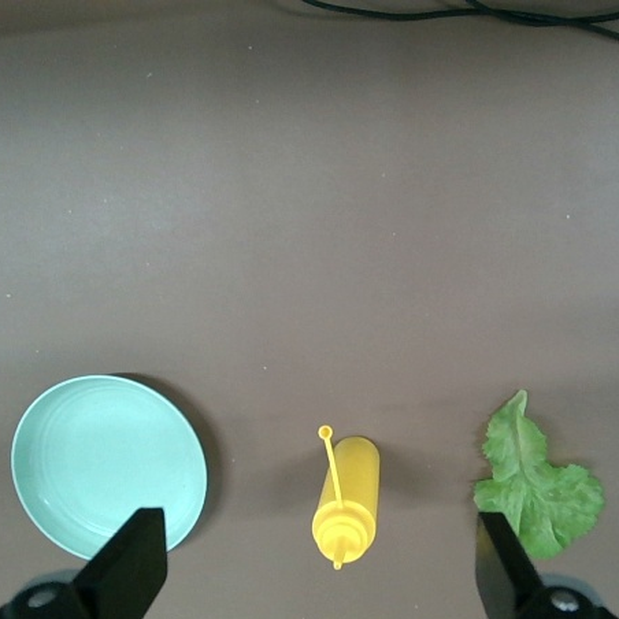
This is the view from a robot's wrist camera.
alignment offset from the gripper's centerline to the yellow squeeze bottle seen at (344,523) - right: 0.001 m; down: 0.104 m
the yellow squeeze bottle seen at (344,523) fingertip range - 0.232 m
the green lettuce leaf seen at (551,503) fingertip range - 0.416 m
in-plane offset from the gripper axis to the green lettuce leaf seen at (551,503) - right: 0.200 m; down: 0.148 m
